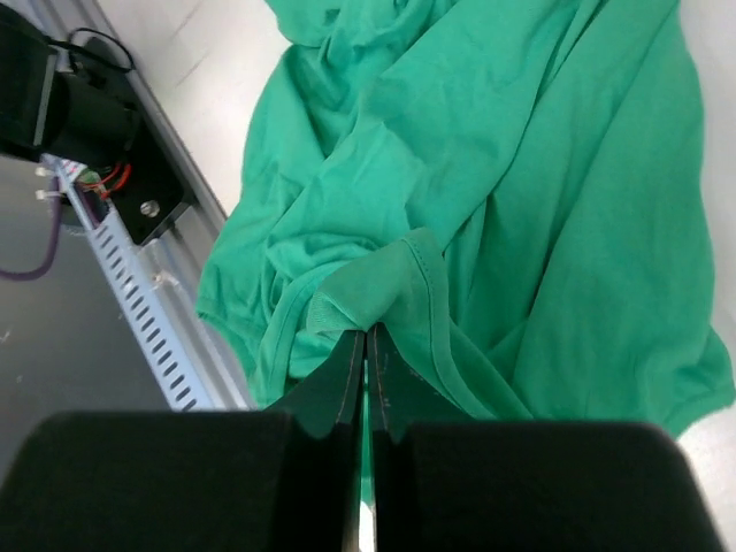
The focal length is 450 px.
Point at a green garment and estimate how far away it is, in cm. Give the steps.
Position in the image: (472, 171)
Edge pixels: (231, 216), (703, 216)
Size in the image = 703 - 231 = 472 px
Actual size: about 28.0 cm
Depth = focal length * actual size / size in the image = 450 * 28.0 / 472 = 26.7 cm
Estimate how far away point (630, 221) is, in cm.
21.6
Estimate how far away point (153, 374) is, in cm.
36.8
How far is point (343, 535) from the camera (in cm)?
7.3
